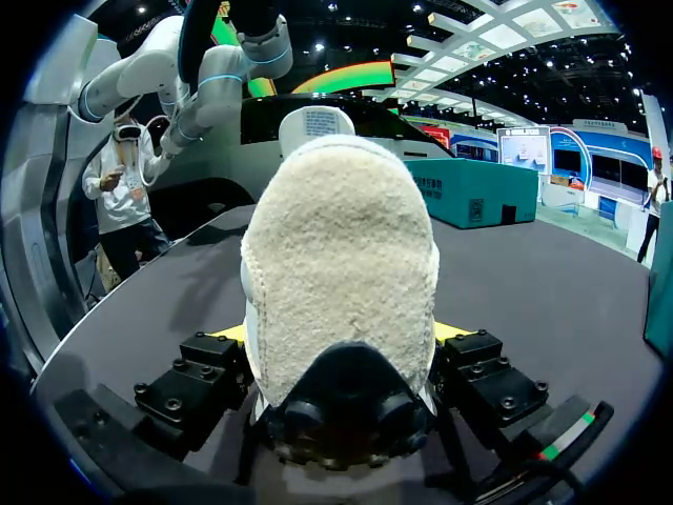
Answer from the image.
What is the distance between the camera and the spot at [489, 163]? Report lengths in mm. 361 mm.
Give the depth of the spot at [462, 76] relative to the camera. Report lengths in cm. 473.5 cm.
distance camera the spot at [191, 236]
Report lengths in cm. 49.5 cm.
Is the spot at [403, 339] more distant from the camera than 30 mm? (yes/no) Yes.
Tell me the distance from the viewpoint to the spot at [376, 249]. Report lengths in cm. 6.4 cm.
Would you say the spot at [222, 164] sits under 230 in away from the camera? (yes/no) Yes.
